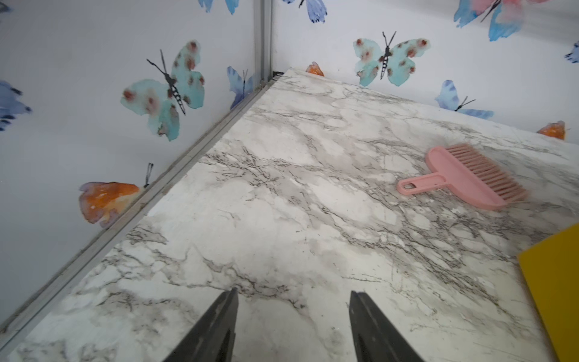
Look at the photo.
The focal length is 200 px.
**What depth would a depth sensor at the camera report for the point at 168,129? Reply in plain English.**
Measured from the camera, the point at 168,129 is 32.0 centimeters away.

**What's the z-distance of the point at 107,157 from the camera? Reply in plain English.**
The estimated depth of the point at 107,157 from the camera is 24.8 centimeters.

**How far back from the lens is the point at 201,285? Reply in plain English.**
The scene depth at the point at 201,285 is 17.3 centimeters.

**Which is at a greater distance from the camera, the point at 352,203 or the point at 346,61? Reply in plain English.**
Given the point at 352,203 and the point at 346,61, the farther one from the lens is the point at 346,61.

**depth of the point at 151,217
Reply in plain English.**
The camera is separated from the point at 151,217 by 20.9 centimeters.

**Please tell me the depth of the point at 55,112 as seen from the camera. Reply in plain English.**
The point at 55,112 sits 19.4 centimeters from the camera.

**Compute the norm of the vector from the point at 168,129 to the point at 352,203. Reply in plain English.**
Going straight from the point at 168,129 to the point at 352,203 covers 29.6 centimeters.

